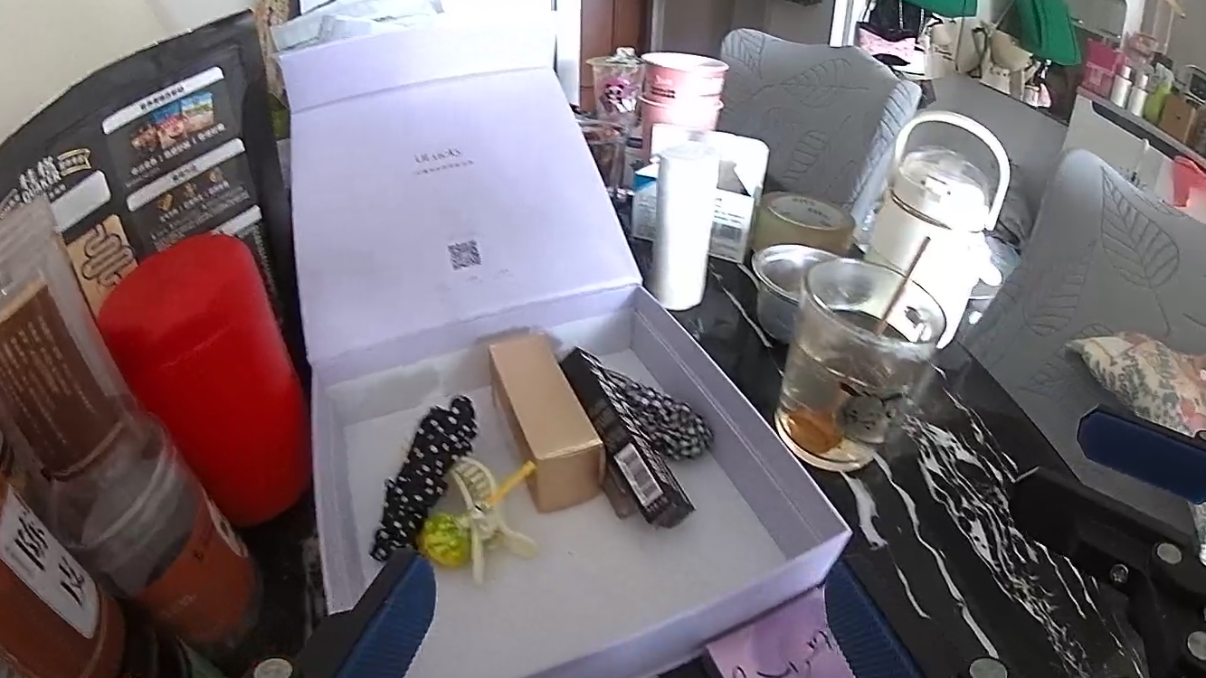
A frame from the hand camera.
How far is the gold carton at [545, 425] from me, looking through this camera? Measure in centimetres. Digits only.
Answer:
28.2
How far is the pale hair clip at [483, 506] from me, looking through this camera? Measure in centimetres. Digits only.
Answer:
27.3
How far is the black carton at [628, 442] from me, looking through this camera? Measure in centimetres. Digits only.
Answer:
29.0
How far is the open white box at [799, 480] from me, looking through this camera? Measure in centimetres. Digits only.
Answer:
25.7
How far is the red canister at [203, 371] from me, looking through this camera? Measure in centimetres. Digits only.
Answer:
20.6
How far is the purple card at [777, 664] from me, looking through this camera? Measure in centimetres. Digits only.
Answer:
22.4
